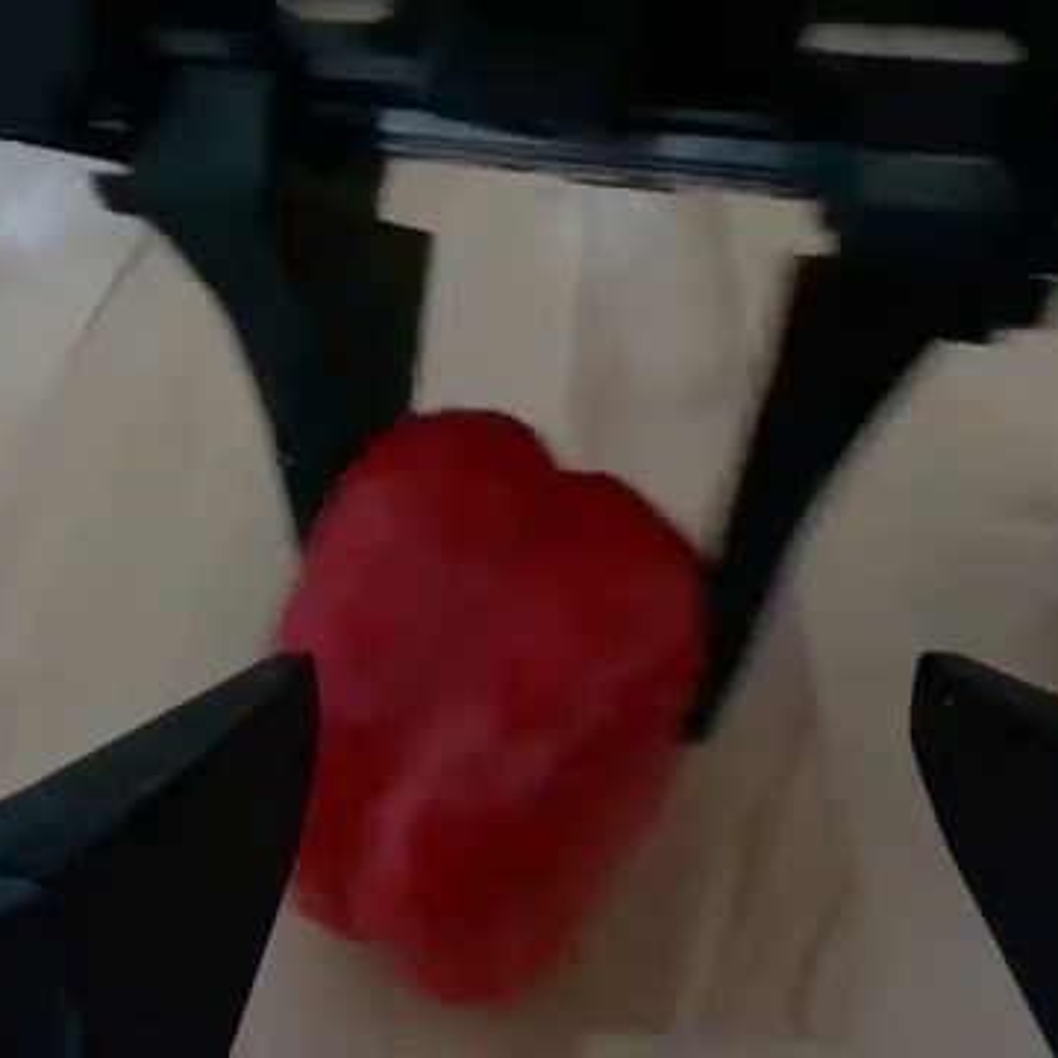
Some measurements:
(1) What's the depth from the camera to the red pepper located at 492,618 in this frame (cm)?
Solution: The depth is 12.3 cm.
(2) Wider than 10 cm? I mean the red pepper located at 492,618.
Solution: nope
